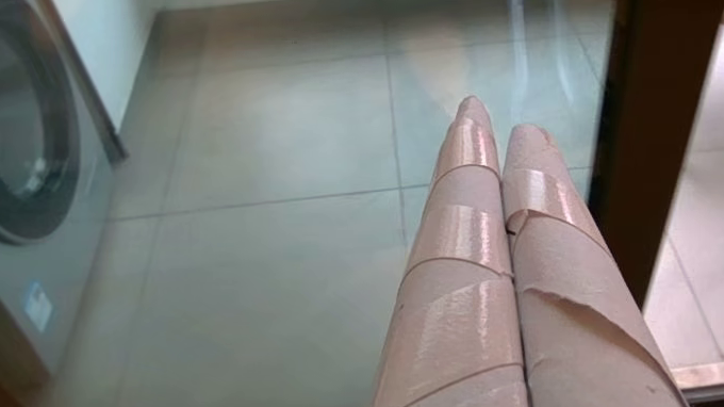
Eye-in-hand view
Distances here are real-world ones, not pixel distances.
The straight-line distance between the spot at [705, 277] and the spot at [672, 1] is 100.5 centimetres.
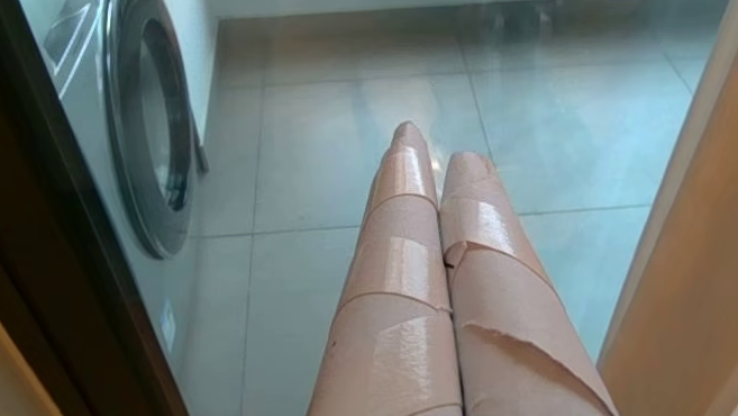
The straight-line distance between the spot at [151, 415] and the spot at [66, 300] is 20.9 centimetres.
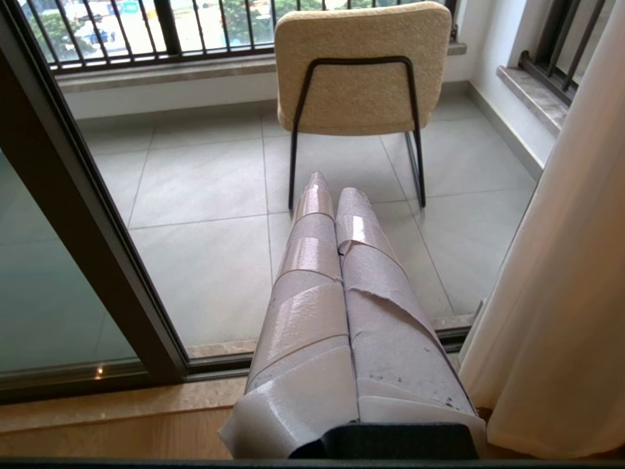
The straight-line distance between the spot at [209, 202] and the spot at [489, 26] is 160.3 centimetres.
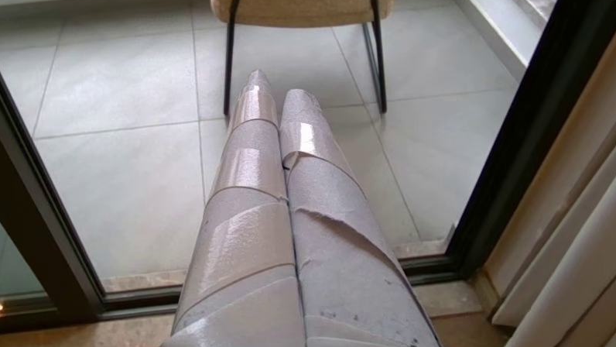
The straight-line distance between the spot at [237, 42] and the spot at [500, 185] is 126.7 centimetres.
